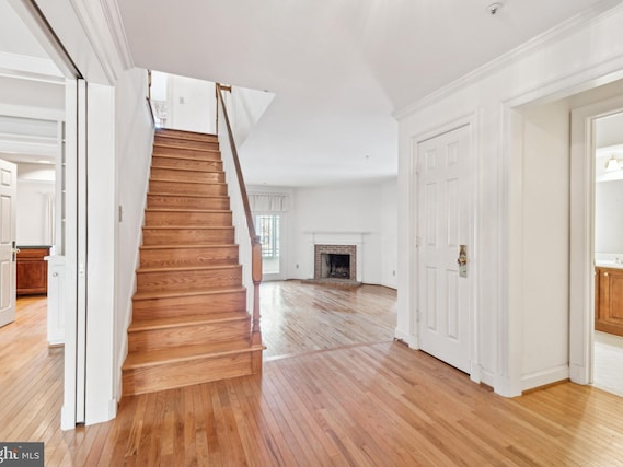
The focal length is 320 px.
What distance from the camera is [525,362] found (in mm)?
2296

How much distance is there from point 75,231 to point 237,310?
1503 mm

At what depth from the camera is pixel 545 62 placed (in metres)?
1.99

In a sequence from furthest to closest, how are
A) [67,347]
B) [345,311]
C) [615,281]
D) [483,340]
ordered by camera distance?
[345,311] > [615,281] > [483,340] > [67,347]

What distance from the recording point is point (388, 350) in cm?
310

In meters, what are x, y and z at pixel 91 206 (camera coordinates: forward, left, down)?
(1.95, 1.31, -0.16)

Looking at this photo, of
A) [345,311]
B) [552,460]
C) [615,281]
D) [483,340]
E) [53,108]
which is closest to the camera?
[552,460]

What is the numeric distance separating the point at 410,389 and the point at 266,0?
8.71 feet

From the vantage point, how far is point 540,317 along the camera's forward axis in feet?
7.75

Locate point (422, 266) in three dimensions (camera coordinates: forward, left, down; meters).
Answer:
(3.06, -1.07, 0.32)

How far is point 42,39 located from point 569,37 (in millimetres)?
2768

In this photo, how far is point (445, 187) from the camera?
110 inches

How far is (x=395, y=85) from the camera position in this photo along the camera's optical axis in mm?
2674

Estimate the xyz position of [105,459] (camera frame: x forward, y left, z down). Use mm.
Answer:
(1651, 1044, 1153)

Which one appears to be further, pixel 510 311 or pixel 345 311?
pixel 345 311

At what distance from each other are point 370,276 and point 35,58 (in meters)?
6.76

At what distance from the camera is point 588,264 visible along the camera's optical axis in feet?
7.83

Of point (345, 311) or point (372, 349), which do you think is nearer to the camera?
point (372, 349)

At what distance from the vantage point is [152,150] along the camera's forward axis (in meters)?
4.20

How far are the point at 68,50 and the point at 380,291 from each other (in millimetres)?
6052

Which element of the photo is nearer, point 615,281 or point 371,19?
point 371,19

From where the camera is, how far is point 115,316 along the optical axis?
6.72 ft

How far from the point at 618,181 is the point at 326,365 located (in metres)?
4.40
